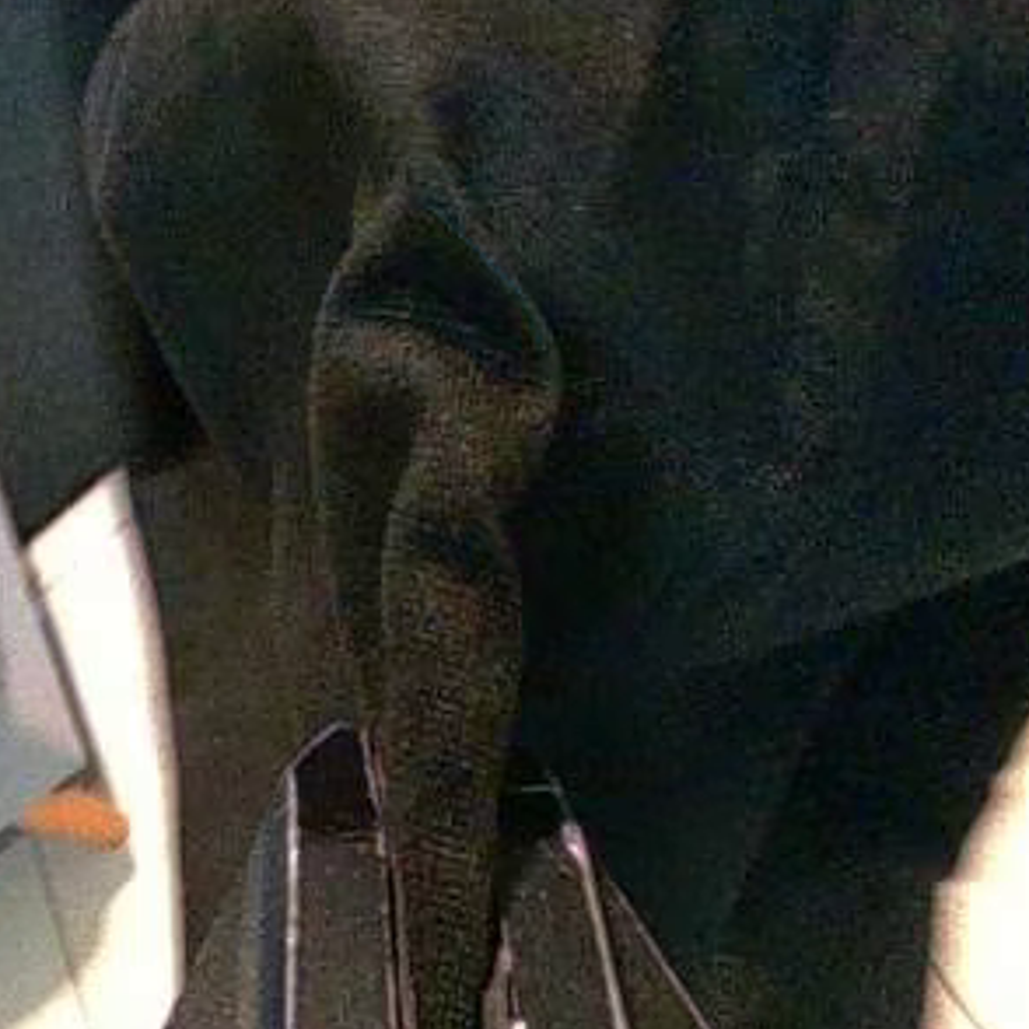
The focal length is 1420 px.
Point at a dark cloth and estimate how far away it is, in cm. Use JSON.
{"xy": [705, 295], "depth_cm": 10.3}
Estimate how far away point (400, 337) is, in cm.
9.0
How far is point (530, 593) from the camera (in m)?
0.103
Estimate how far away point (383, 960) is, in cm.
7.5
